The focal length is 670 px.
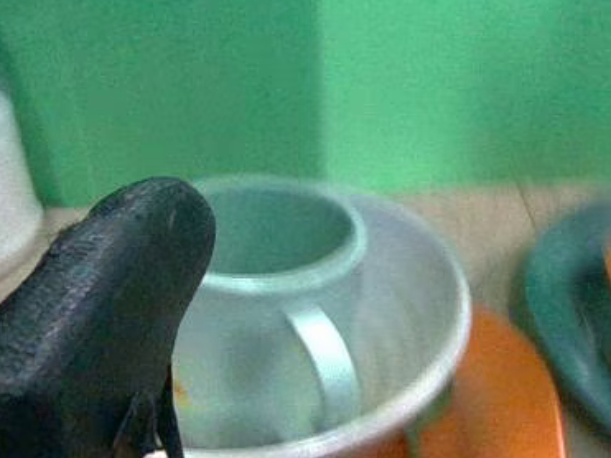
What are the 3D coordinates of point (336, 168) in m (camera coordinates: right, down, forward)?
(0.020, -0.039, 0.439)

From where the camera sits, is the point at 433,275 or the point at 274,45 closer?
the point at 433,275

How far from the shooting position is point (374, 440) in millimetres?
212

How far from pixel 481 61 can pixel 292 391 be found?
0.851 feet

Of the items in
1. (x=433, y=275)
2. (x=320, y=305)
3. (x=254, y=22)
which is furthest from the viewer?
(x=254, y=22)

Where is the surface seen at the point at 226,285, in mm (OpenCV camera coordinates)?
(-25, 18, 217)

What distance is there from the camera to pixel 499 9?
38.2cm

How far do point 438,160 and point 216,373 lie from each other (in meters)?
0.255

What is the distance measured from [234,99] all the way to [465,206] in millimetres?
161

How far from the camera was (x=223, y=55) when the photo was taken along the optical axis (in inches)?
15.53

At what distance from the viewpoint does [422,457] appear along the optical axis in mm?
269

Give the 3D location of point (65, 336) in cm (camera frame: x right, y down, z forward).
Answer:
(-2.2, 1.0, 6.6)

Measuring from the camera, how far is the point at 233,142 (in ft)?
1.399

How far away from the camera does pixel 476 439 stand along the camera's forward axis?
0.270 meters

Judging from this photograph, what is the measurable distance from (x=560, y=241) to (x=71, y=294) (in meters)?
0.312

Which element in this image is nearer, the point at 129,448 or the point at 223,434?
the point at 129,448

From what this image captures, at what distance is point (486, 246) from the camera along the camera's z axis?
1.284ft

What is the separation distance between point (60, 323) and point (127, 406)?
0.63 inches

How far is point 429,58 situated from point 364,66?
0.130ft

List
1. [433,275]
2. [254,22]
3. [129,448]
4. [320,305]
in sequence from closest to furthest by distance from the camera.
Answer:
[129,448], [320,305], [433,275], [254,22]

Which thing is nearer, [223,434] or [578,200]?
[223,434]

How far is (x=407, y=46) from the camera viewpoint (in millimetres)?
394

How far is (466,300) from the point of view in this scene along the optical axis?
0.251 meters
